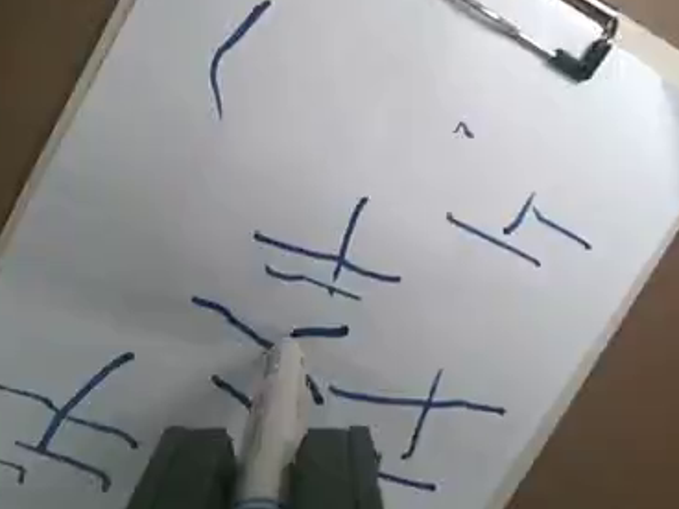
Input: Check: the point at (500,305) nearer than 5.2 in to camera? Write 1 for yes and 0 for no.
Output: 0
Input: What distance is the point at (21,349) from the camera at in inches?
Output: Approximately 10.3 in
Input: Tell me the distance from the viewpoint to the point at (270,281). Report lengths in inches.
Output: Approximately 10.5 in
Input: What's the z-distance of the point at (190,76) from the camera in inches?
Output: Approximately 9.8 in
